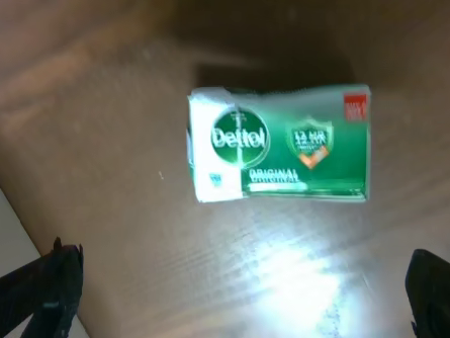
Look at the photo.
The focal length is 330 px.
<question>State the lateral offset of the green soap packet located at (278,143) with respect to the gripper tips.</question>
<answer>1.6cm right</answer>
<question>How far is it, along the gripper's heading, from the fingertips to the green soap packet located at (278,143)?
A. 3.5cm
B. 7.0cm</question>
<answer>B.</answer>
